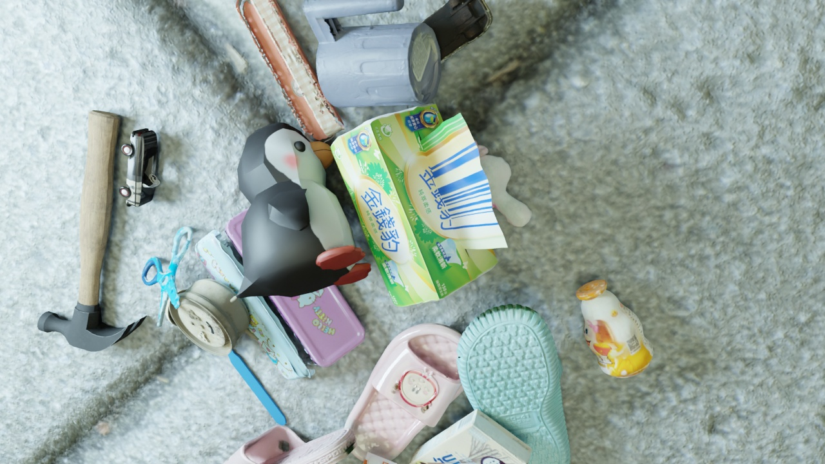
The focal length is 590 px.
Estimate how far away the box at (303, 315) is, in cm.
71.8
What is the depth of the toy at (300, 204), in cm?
63.9
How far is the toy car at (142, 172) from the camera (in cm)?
70.8
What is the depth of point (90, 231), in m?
0.723
